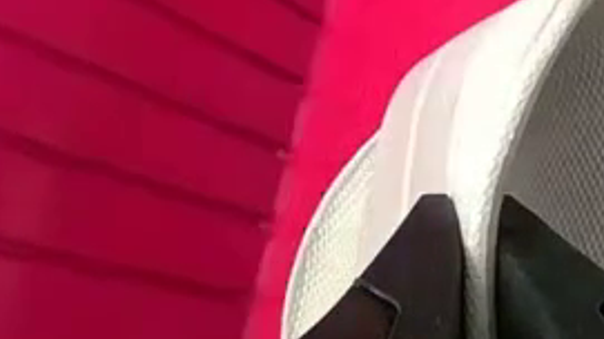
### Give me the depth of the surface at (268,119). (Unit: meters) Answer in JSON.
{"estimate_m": 0.312}

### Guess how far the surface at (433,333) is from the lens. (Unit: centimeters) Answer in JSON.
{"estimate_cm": 6.3}

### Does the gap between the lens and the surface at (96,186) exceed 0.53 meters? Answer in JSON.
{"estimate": false}

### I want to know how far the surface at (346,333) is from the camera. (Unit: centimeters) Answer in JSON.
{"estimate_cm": 6.4}

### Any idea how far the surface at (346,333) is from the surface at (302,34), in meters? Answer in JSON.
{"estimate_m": 0.274}

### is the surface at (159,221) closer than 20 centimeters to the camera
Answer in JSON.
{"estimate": false}

